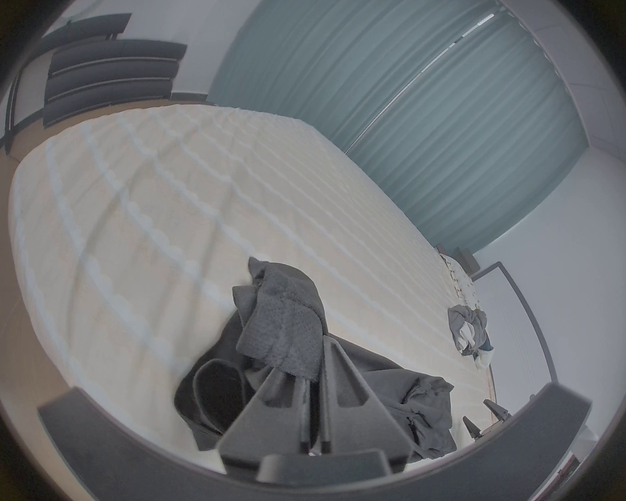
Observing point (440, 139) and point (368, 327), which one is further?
point (440, 139)

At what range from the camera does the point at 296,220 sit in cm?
32.3

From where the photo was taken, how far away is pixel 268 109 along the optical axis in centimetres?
131.6

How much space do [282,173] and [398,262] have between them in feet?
1.44

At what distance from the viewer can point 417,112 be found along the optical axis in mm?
1001

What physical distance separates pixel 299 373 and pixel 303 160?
0.59 m

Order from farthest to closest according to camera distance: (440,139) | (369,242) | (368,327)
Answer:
(440,139) → (369,242) → (368,327)

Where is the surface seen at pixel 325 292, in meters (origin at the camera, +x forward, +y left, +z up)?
(0.263, -0.019, -0.066)

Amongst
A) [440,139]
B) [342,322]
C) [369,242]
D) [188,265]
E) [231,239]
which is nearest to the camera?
[188,265]

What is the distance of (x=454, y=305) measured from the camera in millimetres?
751

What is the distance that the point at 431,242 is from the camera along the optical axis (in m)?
1.58

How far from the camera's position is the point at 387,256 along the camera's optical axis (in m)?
0.50

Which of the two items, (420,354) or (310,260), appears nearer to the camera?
(310,260)

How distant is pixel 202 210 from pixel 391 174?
154.6 centimetres

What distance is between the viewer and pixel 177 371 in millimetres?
103

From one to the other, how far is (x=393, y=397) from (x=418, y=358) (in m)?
0.16

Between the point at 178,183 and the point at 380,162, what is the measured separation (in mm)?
1523

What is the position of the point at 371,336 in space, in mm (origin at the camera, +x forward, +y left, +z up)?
(269, -102, -148)

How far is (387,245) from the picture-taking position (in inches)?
21.91

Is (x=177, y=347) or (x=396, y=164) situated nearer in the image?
(x=177, y=347)

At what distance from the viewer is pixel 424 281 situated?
2.040 feet

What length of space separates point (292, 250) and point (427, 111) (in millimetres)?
1602

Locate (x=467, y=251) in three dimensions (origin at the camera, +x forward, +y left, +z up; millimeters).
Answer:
(1483, -1675, -5)
